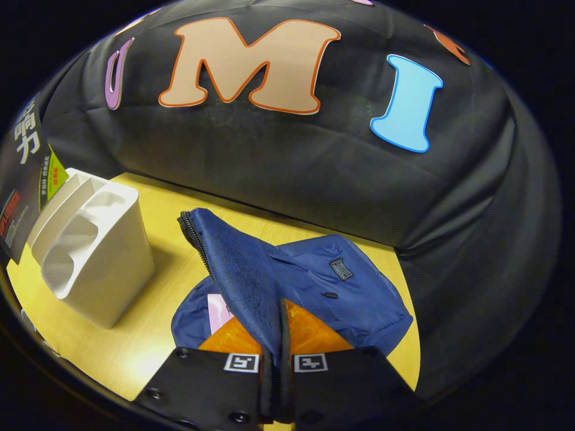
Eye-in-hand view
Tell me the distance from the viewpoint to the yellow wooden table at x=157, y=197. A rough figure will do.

About 0.51 m

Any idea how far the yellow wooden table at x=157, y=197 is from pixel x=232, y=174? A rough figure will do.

About 0.28 m

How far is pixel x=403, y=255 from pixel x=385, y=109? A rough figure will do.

About 0.53 m

